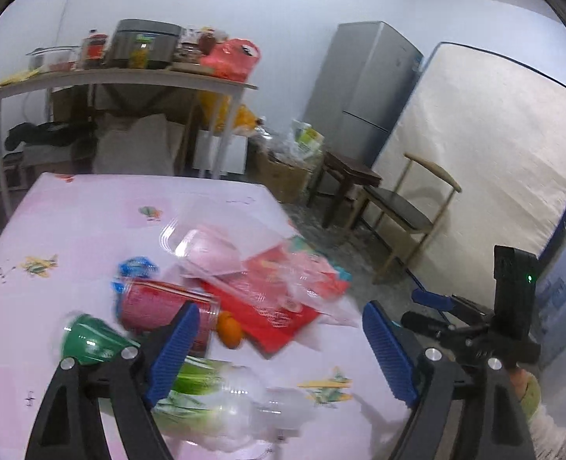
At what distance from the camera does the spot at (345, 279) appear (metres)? about 0.381 m
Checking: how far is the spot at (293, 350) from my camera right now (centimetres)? about 25.7 cm
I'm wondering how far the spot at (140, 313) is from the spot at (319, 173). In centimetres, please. about 160.8 cm
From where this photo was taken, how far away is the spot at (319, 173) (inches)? about 65.7 in
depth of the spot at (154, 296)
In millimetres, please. about 192 mm
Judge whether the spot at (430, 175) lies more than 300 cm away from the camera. no
